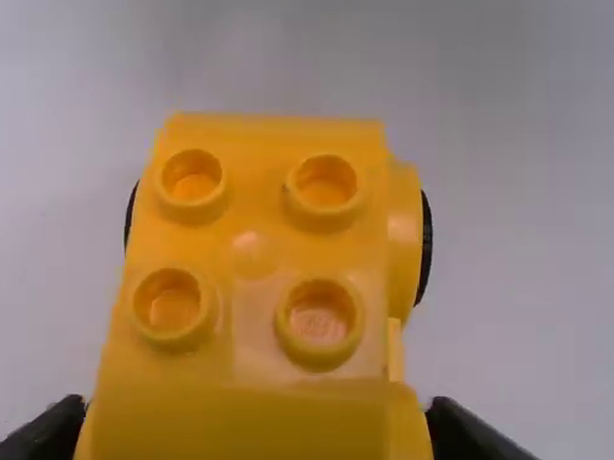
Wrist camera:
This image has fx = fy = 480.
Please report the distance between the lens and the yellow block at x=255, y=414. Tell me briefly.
Maybe 5.7 centimetres.
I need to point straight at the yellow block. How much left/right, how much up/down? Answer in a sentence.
That's 0.0 centimetres to the left and 3.0 centimetres up.
